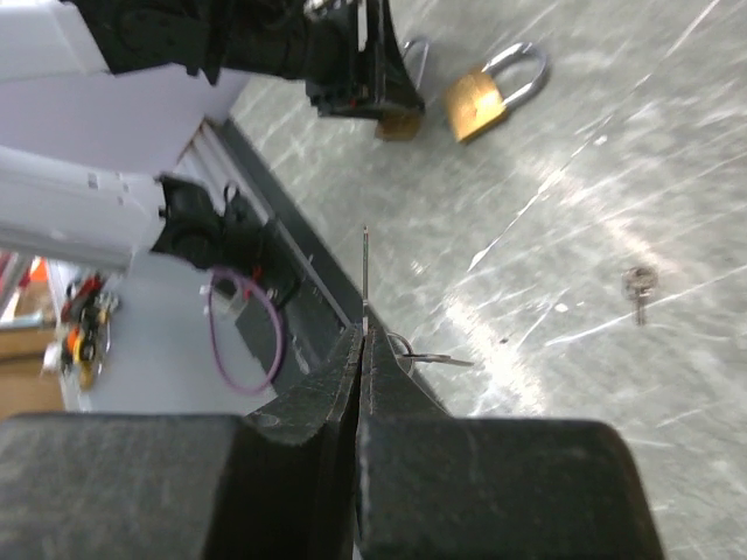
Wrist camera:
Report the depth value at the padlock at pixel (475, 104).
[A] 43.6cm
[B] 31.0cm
[A]
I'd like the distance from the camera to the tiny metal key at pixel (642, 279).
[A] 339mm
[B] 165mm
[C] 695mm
[A]
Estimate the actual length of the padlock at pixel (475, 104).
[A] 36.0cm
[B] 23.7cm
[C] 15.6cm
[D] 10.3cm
[D]
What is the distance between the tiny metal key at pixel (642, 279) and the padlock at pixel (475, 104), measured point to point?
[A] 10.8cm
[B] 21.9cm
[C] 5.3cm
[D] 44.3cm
[B]
